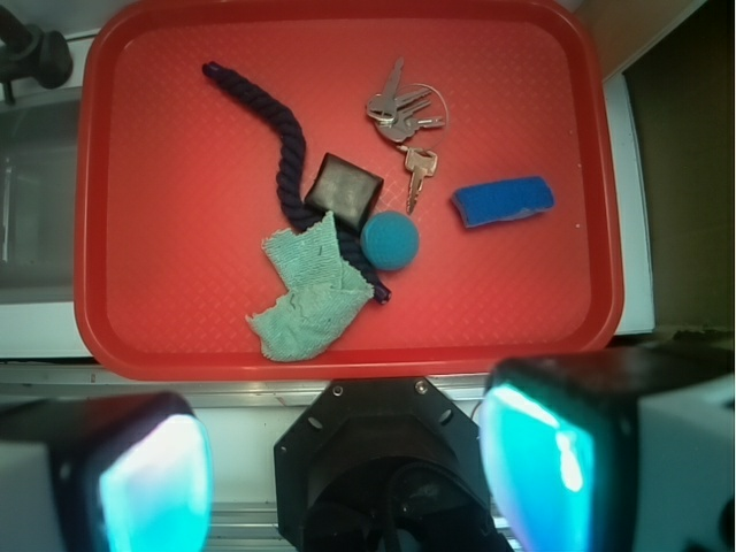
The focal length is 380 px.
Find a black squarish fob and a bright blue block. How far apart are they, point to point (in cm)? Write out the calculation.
Black squarish fob: pixel (342, 190), depth ≈ 26.7 cm
Bright blue block: pixel (503, 199), depth ≈ 27.6 cm
Gap across the image ≈ 11.8 cm
Depth gap = 27.6 - 26.7 = 0.9 cm
Total distance = √(gap across the image² + depth gap²) = √(11.8² + 0.9²) = 11.8 cm
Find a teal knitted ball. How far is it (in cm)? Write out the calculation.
Position in the image: (391, 242)
Edges: (360, 240), (419, 240)
Apparent size = 419 - 360 = 59 px
Real size ≈ 4.0 cm
Distance from the camera = focal length · real size / apparent size = 380 · 4.0 / 59 = 25.8 cm
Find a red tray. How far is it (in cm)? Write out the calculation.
Position in the image: (115, 230)
Edges: (77, 190), (614, 190)
Apparent size = 614 - 77 = 537 px
Real size ≈ 41.3 cm
Distance from the camera = focal length · real size / apparent size = 380 · 41.3 / 537 = 29.2 cm
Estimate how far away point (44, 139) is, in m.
0.292
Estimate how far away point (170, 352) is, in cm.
28.1
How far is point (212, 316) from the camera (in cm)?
28.3
